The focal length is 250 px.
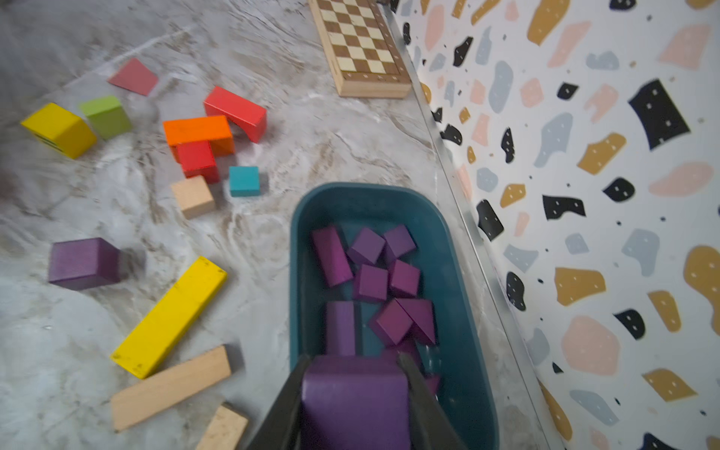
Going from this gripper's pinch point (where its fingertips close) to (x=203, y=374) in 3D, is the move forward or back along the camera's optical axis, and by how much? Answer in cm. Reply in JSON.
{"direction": "forward", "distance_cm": 10.3}

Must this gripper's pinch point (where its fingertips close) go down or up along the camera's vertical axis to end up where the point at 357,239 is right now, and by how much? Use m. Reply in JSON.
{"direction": "up", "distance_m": 0.035}

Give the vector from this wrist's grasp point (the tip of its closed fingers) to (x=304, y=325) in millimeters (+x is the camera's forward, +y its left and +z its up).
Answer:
(146, 49, -40)

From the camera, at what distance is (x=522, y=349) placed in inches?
13.29

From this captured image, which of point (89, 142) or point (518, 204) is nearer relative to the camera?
point (89, 142)

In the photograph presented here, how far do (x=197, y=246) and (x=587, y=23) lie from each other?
1.459 feet

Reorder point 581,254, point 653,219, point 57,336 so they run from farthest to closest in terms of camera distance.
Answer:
1. point 581,254
2. point 653,219
3. point 57,336

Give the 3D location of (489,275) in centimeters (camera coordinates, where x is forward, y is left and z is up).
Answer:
(36.9, -19.8, -7.1)

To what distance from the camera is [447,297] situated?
0.255 m

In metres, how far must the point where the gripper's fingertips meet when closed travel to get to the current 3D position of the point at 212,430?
0.169

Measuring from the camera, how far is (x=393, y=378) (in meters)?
0.074

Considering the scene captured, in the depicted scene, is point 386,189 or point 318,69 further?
point 318,69

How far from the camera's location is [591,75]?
10.15 inches

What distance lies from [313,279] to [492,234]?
0.908ft

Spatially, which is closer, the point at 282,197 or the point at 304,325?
the point at 304,325

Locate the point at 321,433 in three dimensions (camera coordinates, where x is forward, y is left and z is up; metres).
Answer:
(0.070, 0.009, -0.055)

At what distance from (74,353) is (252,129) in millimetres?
236

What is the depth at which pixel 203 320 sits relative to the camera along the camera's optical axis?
224mm

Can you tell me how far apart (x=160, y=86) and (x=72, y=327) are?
0.250 m

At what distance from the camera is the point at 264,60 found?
366 millimetres

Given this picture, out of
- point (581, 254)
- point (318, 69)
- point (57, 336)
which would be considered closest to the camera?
point (57, 336)

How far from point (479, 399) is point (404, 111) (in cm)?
37.5

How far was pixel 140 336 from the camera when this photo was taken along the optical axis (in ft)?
0.638

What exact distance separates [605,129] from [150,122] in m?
0.478

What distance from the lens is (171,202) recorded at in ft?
0.829

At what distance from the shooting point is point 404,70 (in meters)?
0.409

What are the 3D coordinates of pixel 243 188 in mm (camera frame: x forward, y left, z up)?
(267, 118, 34)
